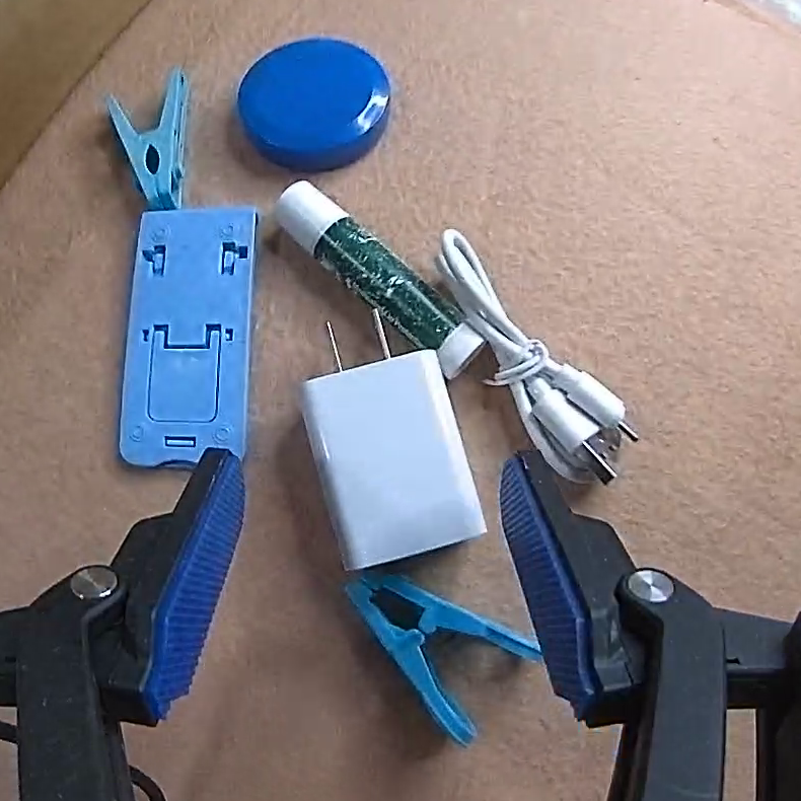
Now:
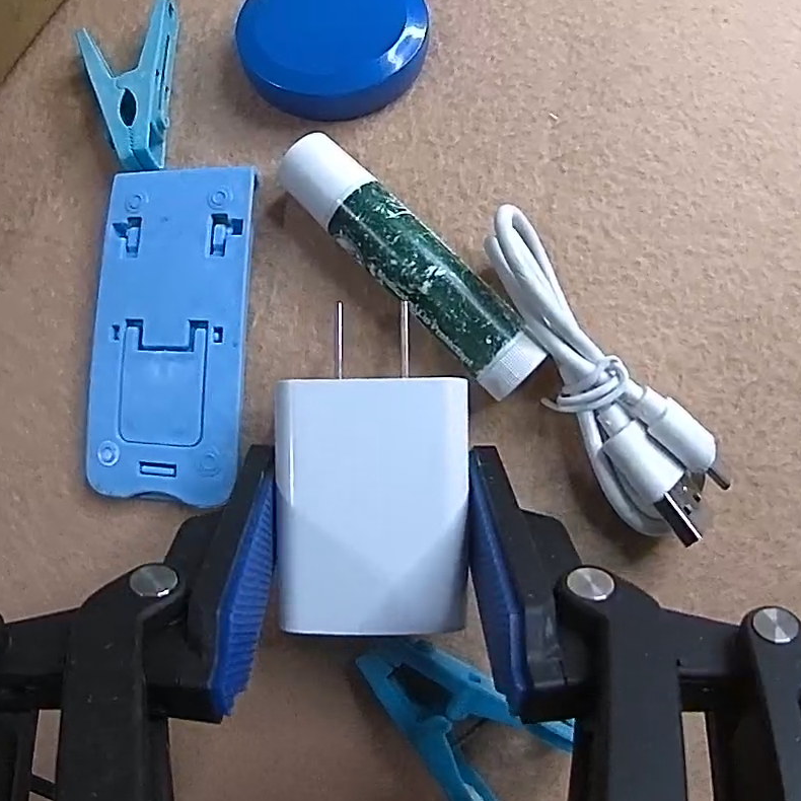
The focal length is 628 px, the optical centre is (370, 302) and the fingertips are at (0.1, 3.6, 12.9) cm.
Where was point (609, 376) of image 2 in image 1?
[532, 354]
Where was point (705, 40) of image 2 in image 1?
[617, 95]
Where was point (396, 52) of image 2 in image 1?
[365, 116]
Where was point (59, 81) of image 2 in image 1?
[88, 136]
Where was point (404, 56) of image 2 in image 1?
[371, 119]
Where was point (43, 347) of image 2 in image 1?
[81, 350]
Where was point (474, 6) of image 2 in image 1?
[427, 77]
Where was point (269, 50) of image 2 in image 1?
[264, 114]
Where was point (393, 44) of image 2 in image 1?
[362, 110]
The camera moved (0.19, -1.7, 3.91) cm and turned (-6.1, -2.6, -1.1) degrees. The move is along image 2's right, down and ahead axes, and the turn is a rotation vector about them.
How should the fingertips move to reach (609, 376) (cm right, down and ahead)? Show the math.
Match in image 1: (532, 354)
Lens distortion: small
With the camera's turn undone = (532, 354) rotated by (6.1, 2.6, 1.1) degrees = (562, 291)
Disparity in y = 291 - 376 = -85 px
Pixels from centre = 291 - 302 = -11 px
Depth = (focal length · move down - pixels from centre · move ahead) / disparity = (628 · (-1.7) - (-11) · 3.91) / (-85) = (-1067.6 - (-43.01)) / (-85) = -1024.59 / (-85) = 12.1 cm
Right of the camera ≈ 4.9 cm
Down from the camera ≈ 1.5 cm
From the fingertips = (right, down, depth) - fingertips = (4.9, 1.5, 12.1) - (0.1, 3.6, 12.9) = (4.8, -2.1, -0.8) cm
Between the fingers? no
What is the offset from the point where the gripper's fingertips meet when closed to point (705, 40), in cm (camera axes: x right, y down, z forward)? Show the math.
Match in image 1: (617, 95)
Lens distortion: too large to triangulate
Depth by eye ≈ 15.4 cm
Right of the camera ≈ 9.9 cm
Down from the camera ≈ -7.7 cm
From the fingertips = (right, down, depth) - fingertips = (9.9, -7.7, 15.4) - (0.1, 3.6, 12.9) = (9.8, -11.3, 2.5) cm
Between the fingers? no
